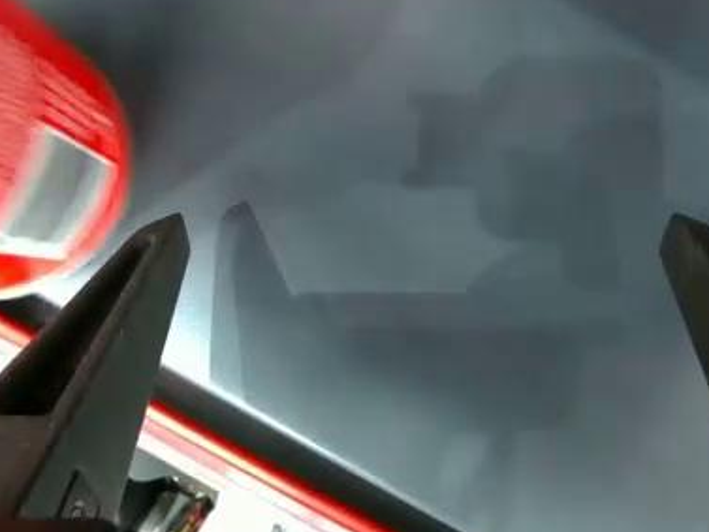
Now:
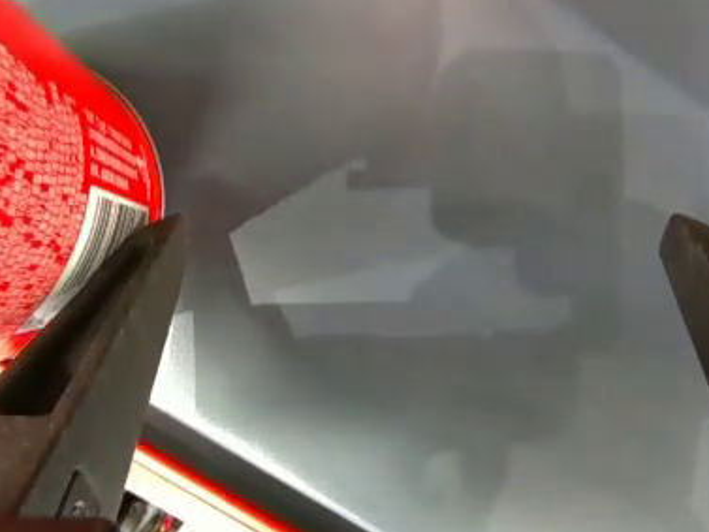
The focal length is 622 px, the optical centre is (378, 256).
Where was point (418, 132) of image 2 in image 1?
[302, 54]
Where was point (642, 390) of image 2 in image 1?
[531, 291]
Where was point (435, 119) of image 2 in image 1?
[318, 41]
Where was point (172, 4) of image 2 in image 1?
out of view
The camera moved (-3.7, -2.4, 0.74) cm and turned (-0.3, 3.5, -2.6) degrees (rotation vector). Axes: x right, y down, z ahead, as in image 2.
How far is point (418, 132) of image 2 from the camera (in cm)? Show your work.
Same point in image 1: (302, 54)
Lens distortion: small
Corrected for the turn = (302, 54) rotated by (0.3, -3.5, 2.6) degrees = (272, 44)
Parallax in x = 272 - 418 = -146 px
Pixels from centre = 272 - 378 = -106 px
Depth = (focal length * move right - pixels from centre * move ahead) / parallax = (622 * (-3.7) - (-106) * 0.74) / (-146) = (-2301.4 - (-78.44)) / (-146) = -2222.96 / (-146) = 15.2 cm
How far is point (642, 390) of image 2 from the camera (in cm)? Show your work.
Same point in image 1: (531, 291)
Lens distortion: small
Corrected for the turn = (531, 291) rotated by (0.3, -3.5, 2.6) degrees = (490, 293)
Parallax in x = 490 - 642 = -152 px
Pixels from centre = 490 - 378 = 112 px
Depth = (focal length * move right - pixels from centre * move ahead) / parallax = (622 * (-3.7) - 112 * 0.74) / (-152) = (-2301.4 - 82.88) / (-152) = -2384.28 / (-152) = 15.7 cm
